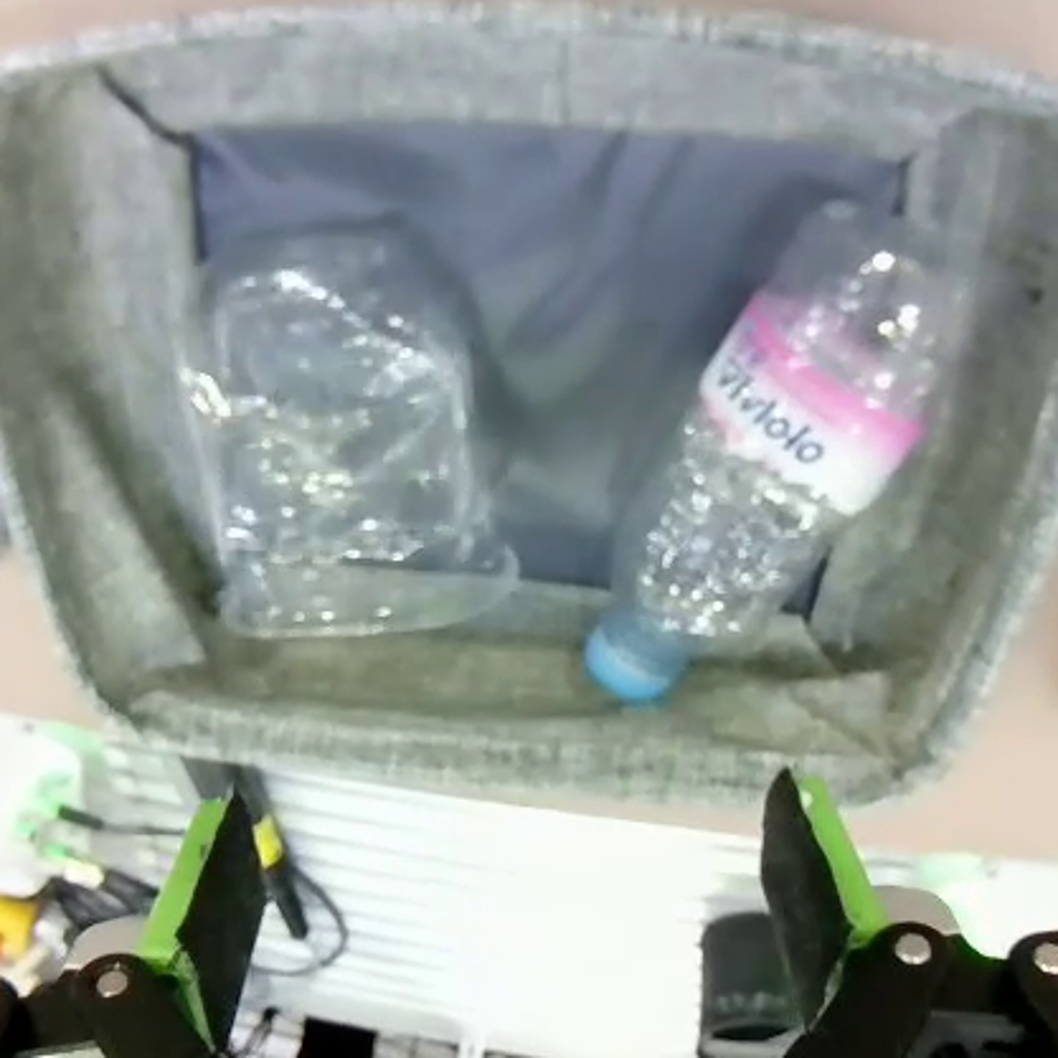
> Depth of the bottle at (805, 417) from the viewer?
218 mm
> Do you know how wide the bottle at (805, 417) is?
54 mm
